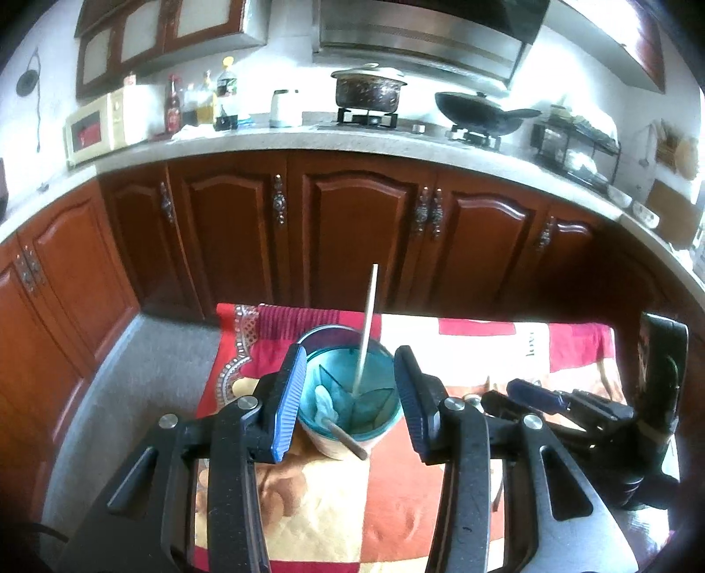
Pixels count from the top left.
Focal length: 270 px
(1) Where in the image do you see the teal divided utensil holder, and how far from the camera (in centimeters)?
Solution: (x=375, y=379), 28.9cm
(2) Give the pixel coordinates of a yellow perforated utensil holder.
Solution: I can't spot any yellow perforated utensil holder.
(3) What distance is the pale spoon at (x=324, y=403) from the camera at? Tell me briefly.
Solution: Roughly 27.8cm.
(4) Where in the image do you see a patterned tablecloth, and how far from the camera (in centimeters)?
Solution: (x=397, y=507), 24.5cm
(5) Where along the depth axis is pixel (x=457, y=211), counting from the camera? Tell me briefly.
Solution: The depth is 70.8cm.
